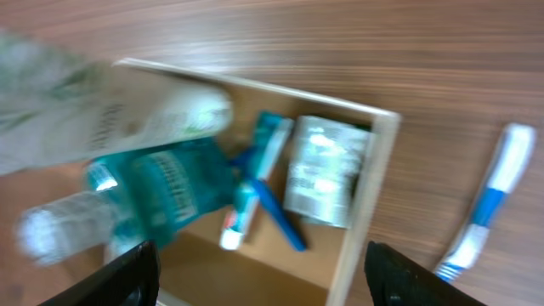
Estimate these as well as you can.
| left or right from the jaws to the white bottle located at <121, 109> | left |
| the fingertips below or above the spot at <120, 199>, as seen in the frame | below |
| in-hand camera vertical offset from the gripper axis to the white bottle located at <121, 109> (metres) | 0.03 up |
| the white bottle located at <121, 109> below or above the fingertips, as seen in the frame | above |
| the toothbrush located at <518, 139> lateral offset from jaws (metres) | 0.18 right |
